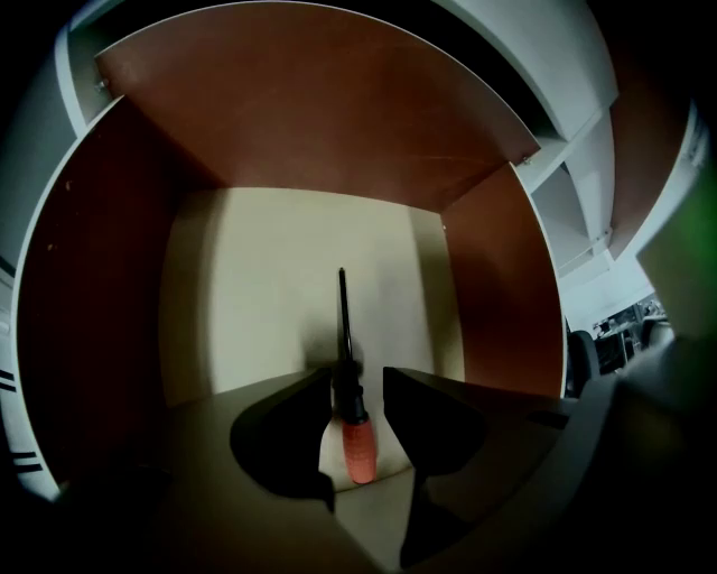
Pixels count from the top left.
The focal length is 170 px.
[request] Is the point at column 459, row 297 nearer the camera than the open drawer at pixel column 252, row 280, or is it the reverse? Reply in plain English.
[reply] Closer: the open drawer at pixel column 252, row 280
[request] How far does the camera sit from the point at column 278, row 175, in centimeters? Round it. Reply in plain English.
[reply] The camera is 11 cm from the point at column 278, row 175.
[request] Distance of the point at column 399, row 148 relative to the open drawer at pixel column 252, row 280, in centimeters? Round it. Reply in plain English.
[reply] Somewhere around 14 cm.
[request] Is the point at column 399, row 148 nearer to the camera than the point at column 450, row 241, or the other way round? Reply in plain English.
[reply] That would be the point at column 399, row 148.
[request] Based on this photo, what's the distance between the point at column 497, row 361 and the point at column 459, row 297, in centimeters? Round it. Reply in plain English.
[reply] ~7 cm
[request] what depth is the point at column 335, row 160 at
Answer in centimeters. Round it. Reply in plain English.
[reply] Somewhere near 11 cm.
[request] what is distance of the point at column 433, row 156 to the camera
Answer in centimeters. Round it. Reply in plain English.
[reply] 10 cm from the camera.
